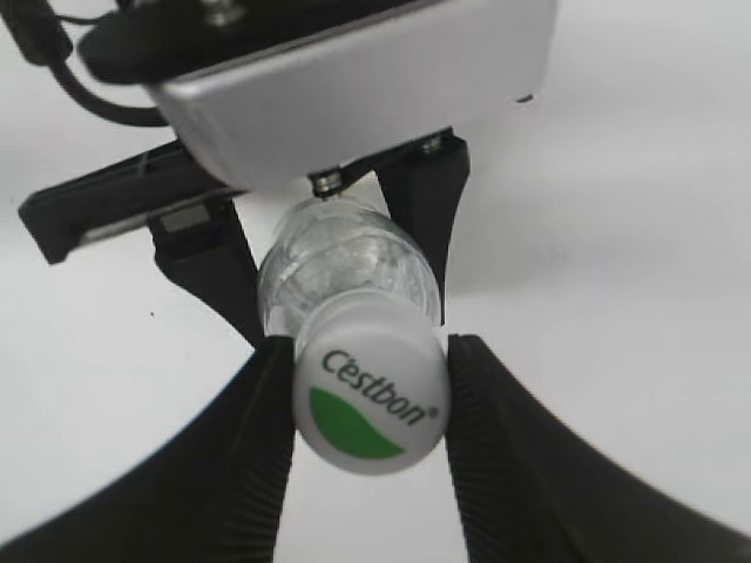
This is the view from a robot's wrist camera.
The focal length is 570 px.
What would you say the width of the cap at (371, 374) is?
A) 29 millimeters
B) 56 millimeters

A

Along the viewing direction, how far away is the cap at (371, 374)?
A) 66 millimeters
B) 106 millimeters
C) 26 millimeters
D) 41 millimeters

B

